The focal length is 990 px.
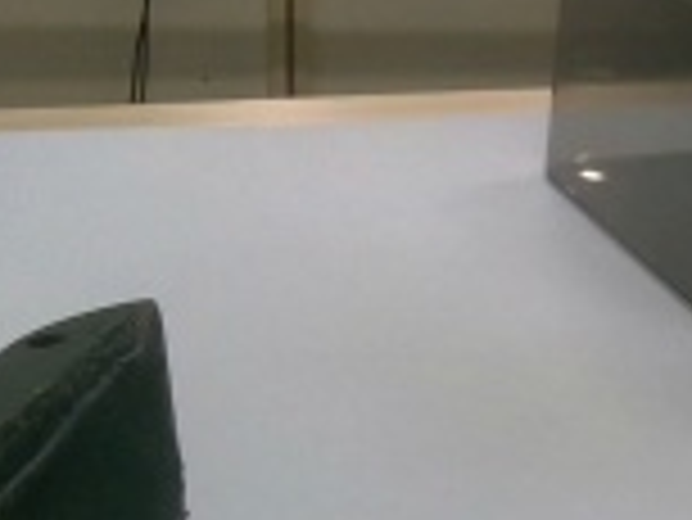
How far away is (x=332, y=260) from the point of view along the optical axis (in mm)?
339

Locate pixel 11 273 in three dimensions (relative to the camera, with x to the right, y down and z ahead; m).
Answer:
(-0.101, 0.004, 0.329)

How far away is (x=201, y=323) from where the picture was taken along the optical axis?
30.2 cm

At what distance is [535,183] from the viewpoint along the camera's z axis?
1.313 ft

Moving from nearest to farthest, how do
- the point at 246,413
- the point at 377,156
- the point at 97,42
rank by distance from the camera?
1. the point at 246,413
2. the point at 377,156
3. the point at 97,42

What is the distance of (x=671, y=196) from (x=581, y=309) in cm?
4.9

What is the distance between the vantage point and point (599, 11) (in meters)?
0.343

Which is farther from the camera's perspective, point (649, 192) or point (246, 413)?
point (649, 192)

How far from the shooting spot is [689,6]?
28.9 centimetres

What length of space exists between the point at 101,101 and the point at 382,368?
131.2 centimetres

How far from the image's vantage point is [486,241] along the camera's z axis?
13.85 inches

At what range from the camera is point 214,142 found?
16.93 inches

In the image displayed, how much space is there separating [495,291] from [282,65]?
4.307 feet

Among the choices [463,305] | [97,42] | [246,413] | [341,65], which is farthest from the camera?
[341,65]

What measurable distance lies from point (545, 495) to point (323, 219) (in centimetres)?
16.2

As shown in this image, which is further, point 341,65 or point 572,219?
point 341,65

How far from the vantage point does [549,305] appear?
0.311m

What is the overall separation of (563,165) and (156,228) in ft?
0.514

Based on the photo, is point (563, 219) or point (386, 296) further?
point (563, 219)

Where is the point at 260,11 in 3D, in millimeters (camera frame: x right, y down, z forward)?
(-121, -374, 1535)

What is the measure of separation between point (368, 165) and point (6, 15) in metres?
1.154

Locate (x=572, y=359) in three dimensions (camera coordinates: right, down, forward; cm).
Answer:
(6.7, 2.9, 28.4)

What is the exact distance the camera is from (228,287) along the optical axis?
12.66 inches
